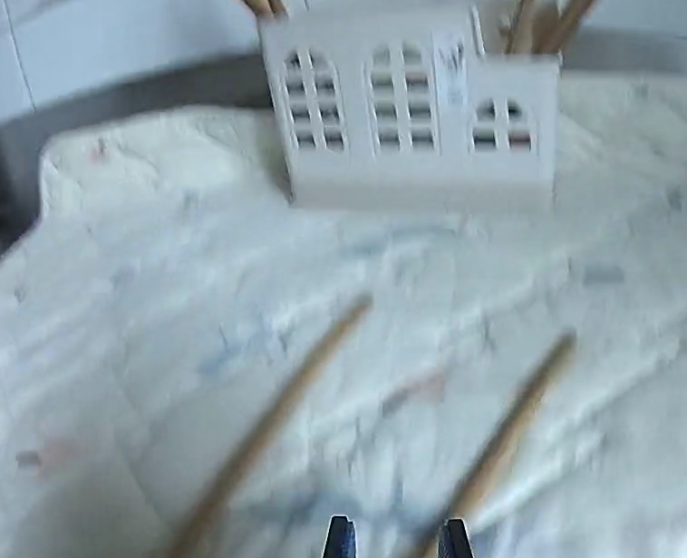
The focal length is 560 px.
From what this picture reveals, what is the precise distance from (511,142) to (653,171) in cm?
14.5

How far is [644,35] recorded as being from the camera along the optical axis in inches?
14.72

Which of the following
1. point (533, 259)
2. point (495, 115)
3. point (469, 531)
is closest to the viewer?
point (469, 531)

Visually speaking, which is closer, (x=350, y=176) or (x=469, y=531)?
(x=469, y=531)

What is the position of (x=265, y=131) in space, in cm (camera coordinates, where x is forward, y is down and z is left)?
(45.2, -12.4, 6.5)

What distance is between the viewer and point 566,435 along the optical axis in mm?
195

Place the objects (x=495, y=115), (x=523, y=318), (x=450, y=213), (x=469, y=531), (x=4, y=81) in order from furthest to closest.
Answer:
1. (x=4, y=81)
2. (x=450, y=213)
3. (x=495, y=115)
4. (x=523, y=318)
5. (x=469, y=531)

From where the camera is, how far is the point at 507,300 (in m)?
0.275

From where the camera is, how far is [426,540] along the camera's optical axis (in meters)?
0.167

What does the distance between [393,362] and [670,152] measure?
304mm

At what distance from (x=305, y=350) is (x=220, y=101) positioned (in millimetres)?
301

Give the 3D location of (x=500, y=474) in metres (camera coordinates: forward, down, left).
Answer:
(0.185, 0.069, -0.056)

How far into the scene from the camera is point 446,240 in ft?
1.101

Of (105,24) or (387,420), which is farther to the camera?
(105,24)

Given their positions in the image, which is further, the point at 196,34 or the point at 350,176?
the point at 196,34

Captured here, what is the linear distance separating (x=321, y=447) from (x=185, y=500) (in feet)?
0.191

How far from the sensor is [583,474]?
17.8cm

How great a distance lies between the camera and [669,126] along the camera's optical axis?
14.68 inches

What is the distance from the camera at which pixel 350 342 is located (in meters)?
0.265

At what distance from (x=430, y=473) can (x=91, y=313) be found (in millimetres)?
248

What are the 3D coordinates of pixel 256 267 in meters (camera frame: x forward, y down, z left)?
(0.346, -0.008, 0.054)

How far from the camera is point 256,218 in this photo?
409mm
